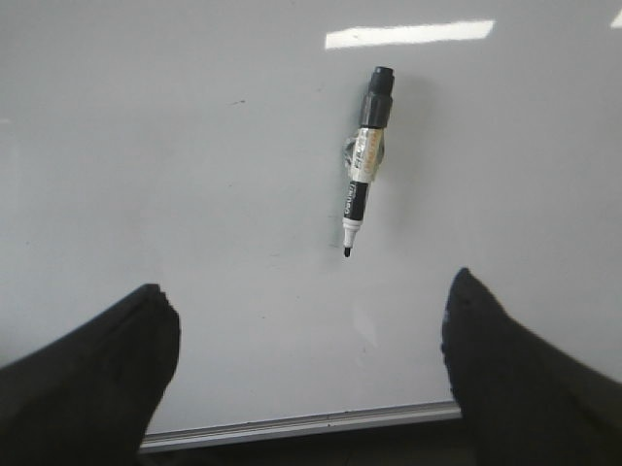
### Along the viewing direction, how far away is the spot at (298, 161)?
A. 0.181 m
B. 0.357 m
B

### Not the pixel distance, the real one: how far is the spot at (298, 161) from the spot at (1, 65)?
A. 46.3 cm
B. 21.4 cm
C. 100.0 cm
B

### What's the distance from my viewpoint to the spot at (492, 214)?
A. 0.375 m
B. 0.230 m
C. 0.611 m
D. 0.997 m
A

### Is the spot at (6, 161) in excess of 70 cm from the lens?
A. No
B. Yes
A

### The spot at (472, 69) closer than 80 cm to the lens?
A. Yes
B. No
A

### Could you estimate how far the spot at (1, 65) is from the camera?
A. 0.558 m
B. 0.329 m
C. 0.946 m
B

